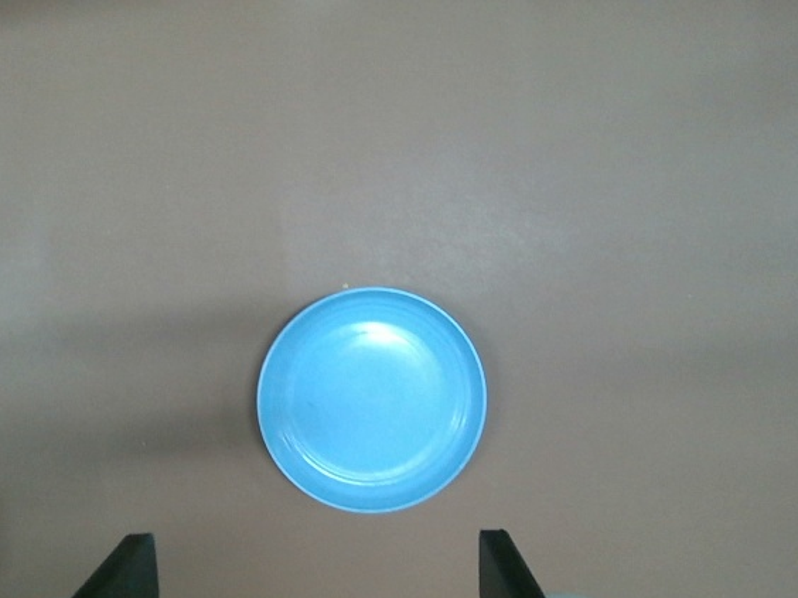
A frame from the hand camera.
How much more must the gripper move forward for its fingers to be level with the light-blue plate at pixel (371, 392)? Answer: 31.6 centimetres
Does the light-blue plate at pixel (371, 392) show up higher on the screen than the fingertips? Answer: yes
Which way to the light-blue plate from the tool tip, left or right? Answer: right
